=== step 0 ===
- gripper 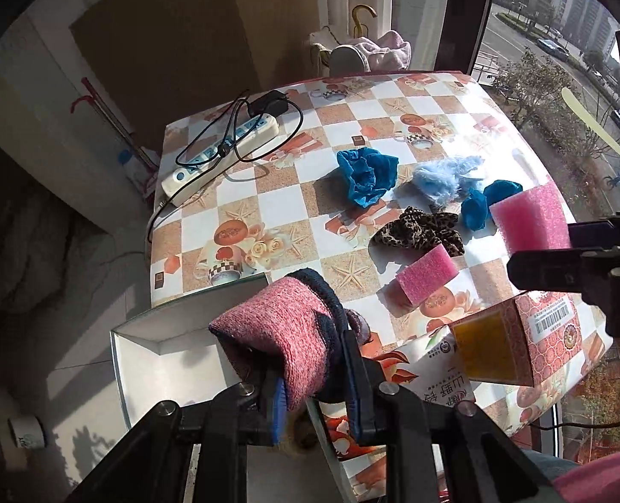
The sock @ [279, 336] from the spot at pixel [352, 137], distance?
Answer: Approx. 0.415m.
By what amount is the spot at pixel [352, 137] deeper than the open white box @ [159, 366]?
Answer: Approx. 0.129m.
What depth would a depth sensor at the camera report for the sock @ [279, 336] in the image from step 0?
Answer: Approx. 0.088m.
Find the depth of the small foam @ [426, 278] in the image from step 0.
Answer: Approx. 0.283m.
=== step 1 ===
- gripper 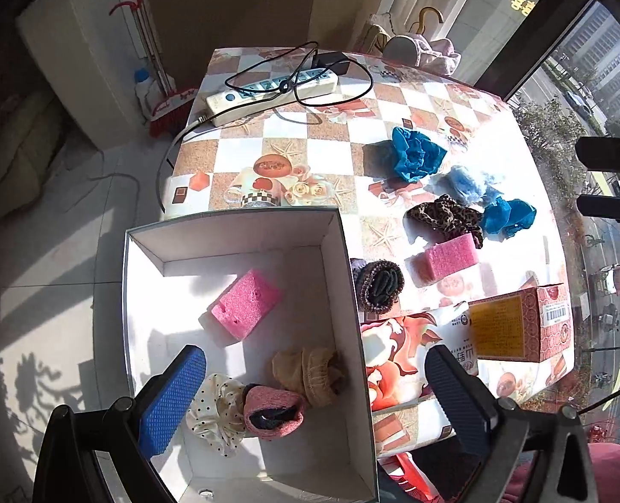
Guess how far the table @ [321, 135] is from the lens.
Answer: Approx. 0.377m.
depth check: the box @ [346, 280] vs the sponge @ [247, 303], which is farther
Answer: The sponge.
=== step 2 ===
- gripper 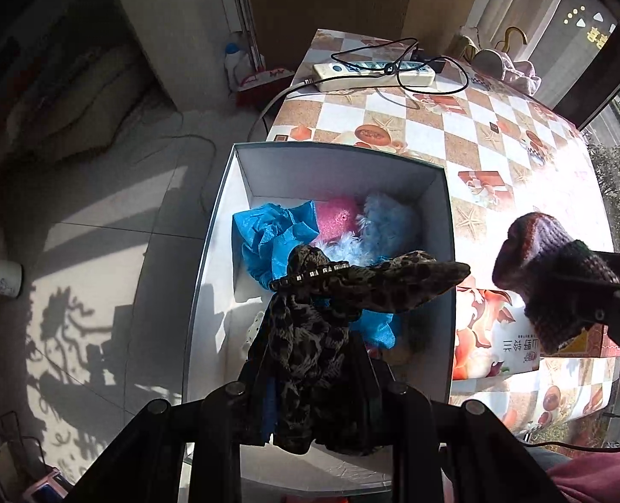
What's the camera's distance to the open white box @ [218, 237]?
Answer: Approx. 0.221m.
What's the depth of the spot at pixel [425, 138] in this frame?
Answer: Approx. 0.350m.
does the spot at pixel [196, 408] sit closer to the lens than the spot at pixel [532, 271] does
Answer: Yes.
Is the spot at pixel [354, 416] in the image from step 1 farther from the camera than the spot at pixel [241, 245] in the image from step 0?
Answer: No.
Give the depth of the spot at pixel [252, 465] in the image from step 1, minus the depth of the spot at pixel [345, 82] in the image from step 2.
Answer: -0.135m.
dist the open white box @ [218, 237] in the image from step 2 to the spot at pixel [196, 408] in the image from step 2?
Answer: Approx. 0.171m.
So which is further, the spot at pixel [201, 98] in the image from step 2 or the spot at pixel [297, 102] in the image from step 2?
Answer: The spot at pixel [201, 98] in the image from step 2.
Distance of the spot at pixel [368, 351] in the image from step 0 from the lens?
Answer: Approx. 0.290m.
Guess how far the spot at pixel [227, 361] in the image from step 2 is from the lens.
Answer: Approx. 0.257m.
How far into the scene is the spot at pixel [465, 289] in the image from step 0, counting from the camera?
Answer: Approx. 0.305m.
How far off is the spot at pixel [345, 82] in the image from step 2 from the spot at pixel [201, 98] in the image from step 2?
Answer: Approx. 1.012m.
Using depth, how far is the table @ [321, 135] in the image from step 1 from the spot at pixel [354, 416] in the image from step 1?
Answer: Approx. 0.378m.
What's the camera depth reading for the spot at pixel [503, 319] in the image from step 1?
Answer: Approx. 0.227m.
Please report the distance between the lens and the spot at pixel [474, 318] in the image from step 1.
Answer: Approx. 0.276m.
